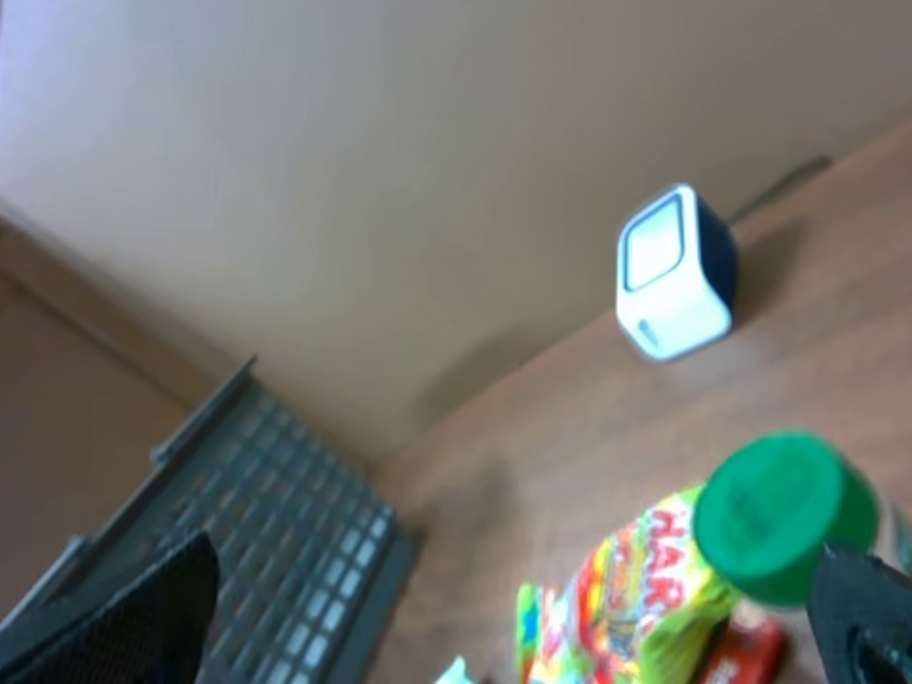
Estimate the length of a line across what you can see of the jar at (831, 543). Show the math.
Physical size ≈ 5.7 cm
Endpoints: (769, 609), (879, 493)
Apparent size = √((879 - 769)² + (609 - 493)²) = 160 px
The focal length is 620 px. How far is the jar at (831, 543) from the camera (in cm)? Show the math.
Distance = focal length × physical size / apparent size = 620 × 5.7 / 160 = 22.1 cm
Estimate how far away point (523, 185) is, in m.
0.674
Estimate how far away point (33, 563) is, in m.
0.853
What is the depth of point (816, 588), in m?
0.093
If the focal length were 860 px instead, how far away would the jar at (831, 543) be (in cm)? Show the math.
Distance = focal length × physical size / apparent size = 860 × 5.7 / 160 = 30.6 cm
